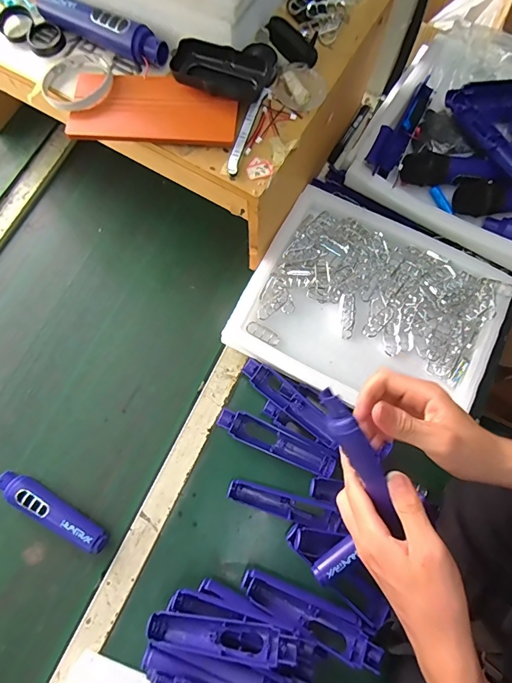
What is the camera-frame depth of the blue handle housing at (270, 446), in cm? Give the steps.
Edges: (219, 417), (335, 468)
True size across the view ≈ 18.3 cm
Size in pixels = √((335 − 219)² + (468 − 417)²) = 127 px
Focal length ≈ 400 px
Depth = focal length × true size ÷ size in pixels = 400 × 18.3 ÷ 127 = 57.6 cm
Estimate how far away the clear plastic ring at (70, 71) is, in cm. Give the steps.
Edges: (41, 82), (113, 82)
True size across the view ≈ 8.5 cm
Size in pixels = 113 − 41 = 72 px
Depth = focal length × true size ÷ size in pixels = 400 × 8.5 ÷ 72 = 47.2 cm
